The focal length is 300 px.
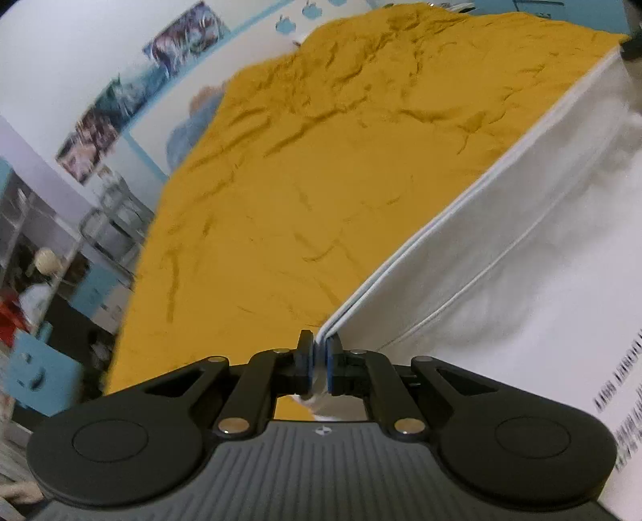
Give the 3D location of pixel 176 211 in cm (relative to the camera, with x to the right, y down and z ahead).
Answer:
(-39.4, -14.7, 73.1)

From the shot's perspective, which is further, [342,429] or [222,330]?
[222,330]

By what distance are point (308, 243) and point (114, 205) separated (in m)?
1.363

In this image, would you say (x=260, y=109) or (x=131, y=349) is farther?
(x=260, y=109)

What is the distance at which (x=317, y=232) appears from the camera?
1.189ft

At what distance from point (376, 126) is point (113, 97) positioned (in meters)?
1.588

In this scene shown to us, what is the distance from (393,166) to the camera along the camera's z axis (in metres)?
0.364

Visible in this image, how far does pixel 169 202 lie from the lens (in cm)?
77.4

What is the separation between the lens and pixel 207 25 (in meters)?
1.092

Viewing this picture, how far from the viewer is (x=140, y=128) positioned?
1.303m

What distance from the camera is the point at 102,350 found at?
1.643 metres

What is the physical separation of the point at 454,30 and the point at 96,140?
183.0 centimetres

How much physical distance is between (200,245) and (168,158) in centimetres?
72.2

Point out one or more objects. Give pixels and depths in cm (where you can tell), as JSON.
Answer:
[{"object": "white garment", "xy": [501, 256]}, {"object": "mustard-yellow sheet", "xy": [321, 168], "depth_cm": 47.3}]

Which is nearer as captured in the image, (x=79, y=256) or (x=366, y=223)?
(x=366, y=223)

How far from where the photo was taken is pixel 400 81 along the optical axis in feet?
1.749

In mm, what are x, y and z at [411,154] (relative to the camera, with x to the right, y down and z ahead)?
(116, -144, 358)

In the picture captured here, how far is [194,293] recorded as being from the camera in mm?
452
